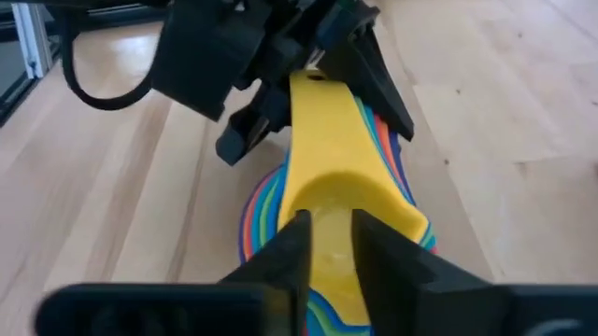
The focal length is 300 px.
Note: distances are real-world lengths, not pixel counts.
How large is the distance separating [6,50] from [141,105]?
29.1 cm

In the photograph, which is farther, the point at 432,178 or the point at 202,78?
the point at 432,178

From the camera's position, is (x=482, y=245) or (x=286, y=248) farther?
(x=482, y=245)

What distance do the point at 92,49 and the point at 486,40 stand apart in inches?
18.71

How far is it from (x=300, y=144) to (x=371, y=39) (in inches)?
3.39

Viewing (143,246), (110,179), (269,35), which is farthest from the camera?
(110,179)

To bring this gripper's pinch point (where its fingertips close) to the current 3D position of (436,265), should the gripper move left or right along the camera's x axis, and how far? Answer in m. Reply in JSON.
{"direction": "right", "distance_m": 0.019}

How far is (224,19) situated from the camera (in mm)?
123

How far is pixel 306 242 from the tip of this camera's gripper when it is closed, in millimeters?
31

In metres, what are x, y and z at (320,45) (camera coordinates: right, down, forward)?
(0.010, -0.065, 0.158)

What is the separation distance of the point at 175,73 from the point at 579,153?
0.27 m

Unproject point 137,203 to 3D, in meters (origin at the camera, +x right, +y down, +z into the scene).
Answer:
(-0.124, 0.026, 0.229)

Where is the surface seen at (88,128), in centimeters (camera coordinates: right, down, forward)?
(-20.8, -4.0, 29.3)

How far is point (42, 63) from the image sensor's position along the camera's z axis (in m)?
0.37

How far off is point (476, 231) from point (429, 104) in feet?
0.39

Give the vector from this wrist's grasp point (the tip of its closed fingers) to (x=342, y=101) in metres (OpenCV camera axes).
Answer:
(0.010, -0.052, 0.041)

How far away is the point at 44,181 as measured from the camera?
0.26 metres

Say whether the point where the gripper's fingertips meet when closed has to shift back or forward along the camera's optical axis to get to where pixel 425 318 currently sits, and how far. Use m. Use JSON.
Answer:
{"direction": "back", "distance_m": 0.054}

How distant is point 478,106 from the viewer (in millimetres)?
251

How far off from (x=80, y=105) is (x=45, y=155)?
0.232 ft

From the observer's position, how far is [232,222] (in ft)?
0.69

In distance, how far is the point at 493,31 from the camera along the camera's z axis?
0.32 metres

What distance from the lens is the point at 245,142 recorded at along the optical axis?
0.668ft

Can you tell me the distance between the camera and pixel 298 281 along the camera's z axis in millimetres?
64

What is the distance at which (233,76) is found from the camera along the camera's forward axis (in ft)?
0.43

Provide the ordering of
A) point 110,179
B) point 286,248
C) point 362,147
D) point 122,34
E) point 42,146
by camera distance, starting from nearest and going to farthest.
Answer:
point 286,248
point 362,147
point 110,179
point 42,146
point 122,34

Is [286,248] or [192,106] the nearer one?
[286,248]
